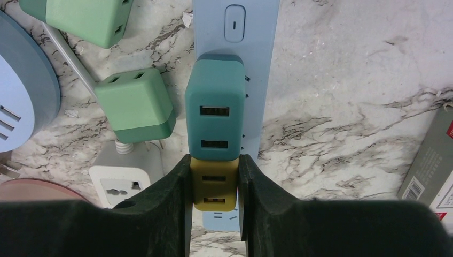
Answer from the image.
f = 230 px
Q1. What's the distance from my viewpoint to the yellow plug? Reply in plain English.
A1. I'd say 11.9 centimeters.

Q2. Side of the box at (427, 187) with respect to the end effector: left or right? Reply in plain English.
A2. Right.

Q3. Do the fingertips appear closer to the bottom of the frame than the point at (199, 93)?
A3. Yes.

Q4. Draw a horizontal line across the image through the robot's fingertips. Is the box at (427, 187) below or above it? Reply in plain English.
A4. In the image, the box at (427, 187) is below the robot's fingertips.

